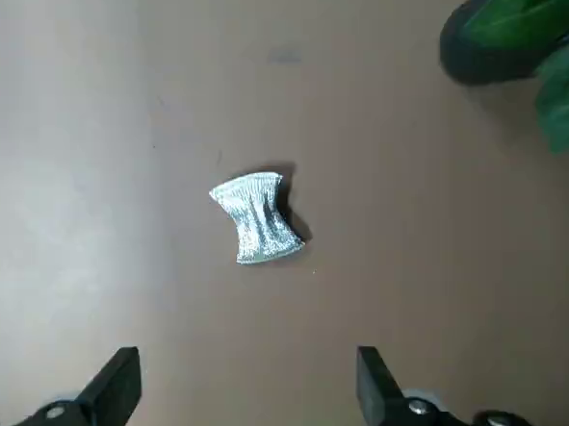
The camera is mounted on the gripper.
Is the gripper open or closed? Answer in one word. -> Open
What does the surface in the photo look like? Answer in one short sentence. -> It is a smooth, plain, brownish-grey surface.
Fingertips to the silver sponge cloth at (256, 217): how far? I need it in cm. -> 32.6 cm
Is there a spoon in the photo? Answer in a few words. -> No, there's no spoon.
